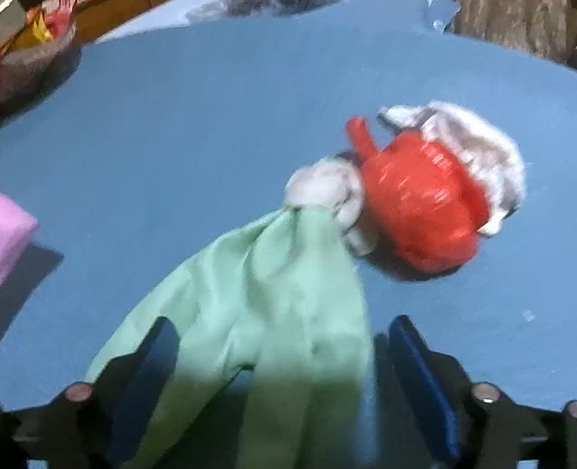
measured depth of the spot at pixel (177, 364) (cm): 11.3
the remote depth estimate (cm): no remote in view
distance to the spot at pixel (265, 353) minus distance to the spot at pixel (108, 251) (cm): -6.6
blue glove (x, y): not visible
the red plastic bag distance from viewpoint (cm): 12.7
